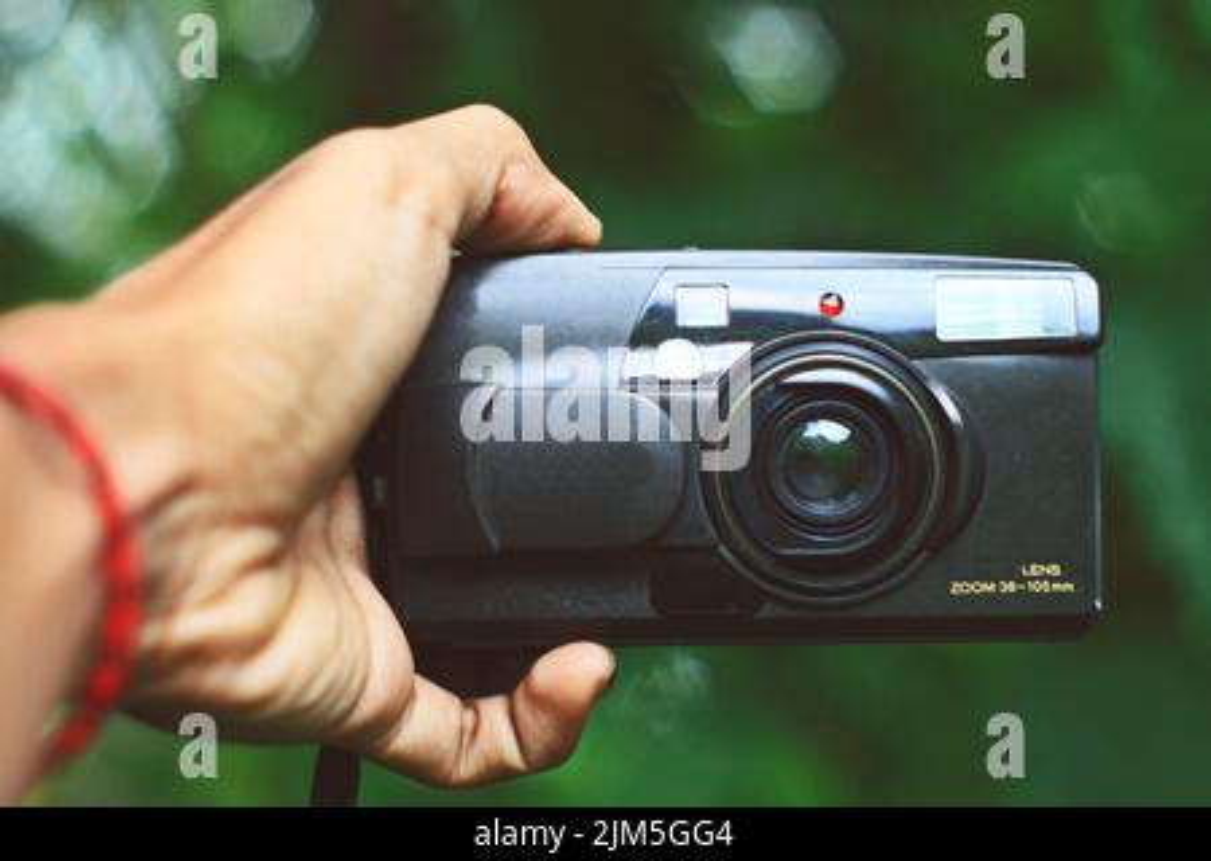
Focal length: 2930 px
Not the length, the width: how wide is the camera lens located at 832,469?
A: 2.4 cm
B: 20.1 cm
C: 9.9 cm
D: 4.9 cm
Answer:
D: 4.9 cm
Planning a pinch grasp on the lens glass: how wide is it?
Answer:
1.8 cm
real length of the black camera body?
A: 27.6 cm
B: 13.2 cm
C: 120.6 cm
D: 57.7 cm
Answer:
B: 13.2 cm
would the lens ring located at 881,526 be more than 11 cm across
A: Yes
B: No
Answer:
B: No
